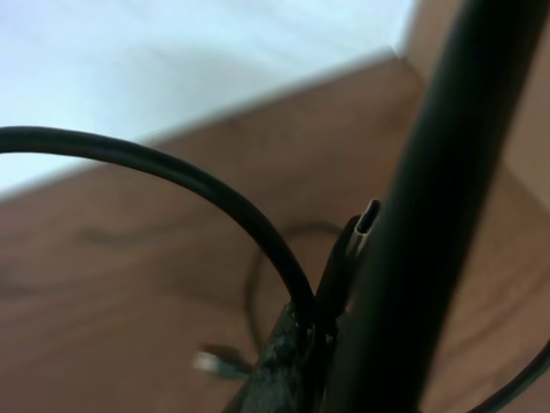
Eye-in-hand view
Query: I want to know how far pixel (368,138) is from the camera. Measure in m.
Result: The depth is 0.390 meters.
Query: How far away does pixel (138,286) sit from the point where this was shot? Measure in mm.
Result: 313 millimeters.
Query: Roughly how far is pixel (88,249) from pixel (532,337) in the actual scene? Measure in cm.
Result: They're about 37.9 centimeters apart.
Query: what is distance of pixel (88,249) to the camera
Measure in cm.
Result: 32.9 centimeters, roughly.
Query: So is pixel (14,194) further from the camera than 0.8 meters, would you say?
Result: nope
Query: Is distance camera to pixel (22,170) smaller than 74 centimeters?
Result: yep
